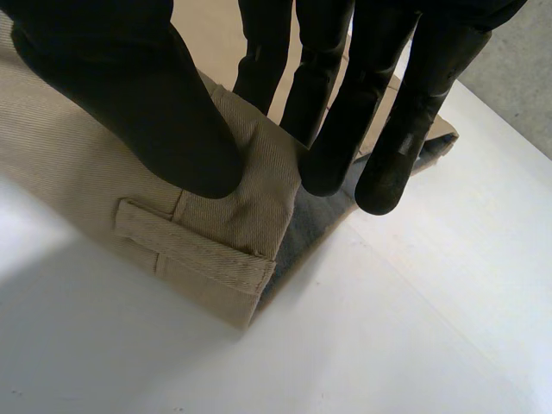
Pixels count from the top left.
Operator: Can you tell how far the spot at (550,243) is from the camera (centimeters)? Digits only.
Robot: 34.9
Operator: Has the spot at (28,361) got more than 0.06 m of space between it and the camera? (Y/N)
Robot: Y
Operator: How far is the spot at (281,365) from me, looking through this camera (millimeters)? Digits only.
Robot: 142
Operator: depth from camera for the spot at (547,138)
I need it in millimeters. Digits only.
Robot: 581
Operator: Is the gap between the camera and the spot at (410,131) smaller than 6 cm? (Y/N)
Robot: N
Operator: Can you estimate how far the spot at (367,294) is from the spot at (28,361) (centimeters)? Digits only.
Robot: 15.3
